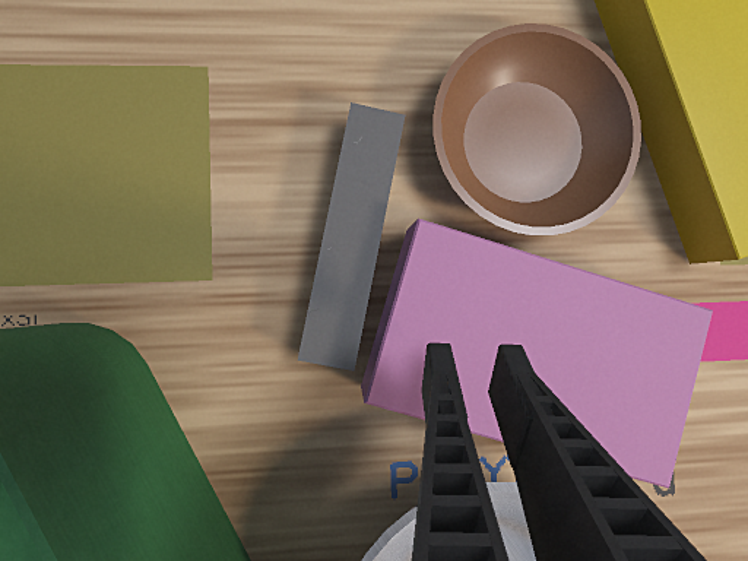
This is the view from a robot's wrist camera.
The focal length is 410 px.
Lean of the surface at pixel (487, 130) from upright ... 90°
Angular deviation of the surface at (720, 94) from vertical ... 90°
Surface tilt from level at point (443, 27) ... 0°
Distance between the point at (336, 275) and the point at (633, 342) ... 10.2 centimeters
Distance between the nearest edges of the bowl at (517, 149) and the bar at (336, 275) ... 1.0 centimeters
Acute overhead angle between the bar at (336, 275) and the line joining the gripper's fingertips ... 80°
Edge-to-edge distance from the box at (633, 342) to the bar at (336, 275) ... 0.5 centimeters
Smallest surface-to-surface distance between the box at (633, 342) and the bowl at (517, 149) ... 0.7 centimeters
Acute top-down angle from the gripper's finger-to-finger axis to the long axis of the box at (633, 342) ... 15°
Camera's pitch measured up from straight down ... 5°
